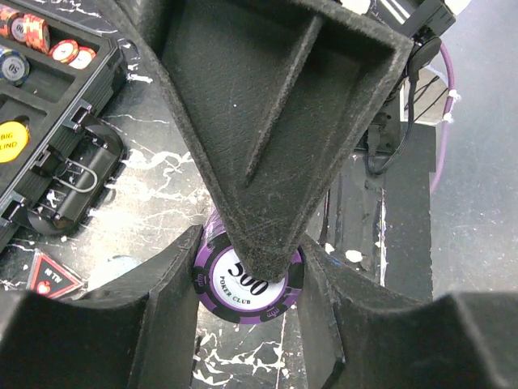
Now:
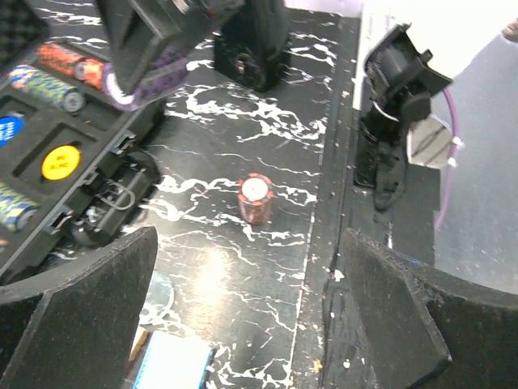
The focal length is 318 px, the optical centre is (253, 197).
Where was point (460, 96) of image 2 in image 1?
[457, 42]
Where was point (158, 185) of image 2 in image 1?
[125, 162]
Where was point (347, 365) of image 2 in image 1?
hidden
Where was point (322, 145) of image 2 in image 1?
hidden
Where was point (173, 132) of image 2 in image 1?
[137, 99]
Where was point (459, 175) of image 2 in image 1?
[455, 131]
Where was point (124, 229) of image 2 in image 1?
[90, 213]
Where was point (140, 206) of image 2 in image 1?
[106, 186]
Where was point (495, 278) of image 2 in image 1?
[493, 241]
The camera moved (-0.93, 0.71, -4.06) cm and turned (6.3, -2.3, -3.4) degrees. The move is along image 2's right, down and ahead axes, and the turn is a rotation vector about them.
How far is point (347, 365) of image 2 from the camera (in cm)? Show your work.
Same point in image 1: hidden, so can't triangulate
Estimated depth ~ 34.4 cm
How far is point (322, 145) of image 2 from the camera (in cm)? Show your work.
Same point in image 1: hidden, so can't triangulate
Estimated depth ~ 45.9 cm
